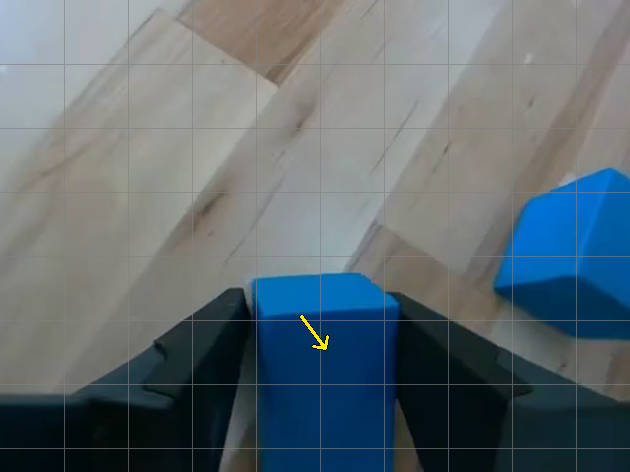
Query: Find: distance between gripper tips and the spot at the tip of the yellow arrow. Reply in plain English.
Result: 0.022 m in a straight line.
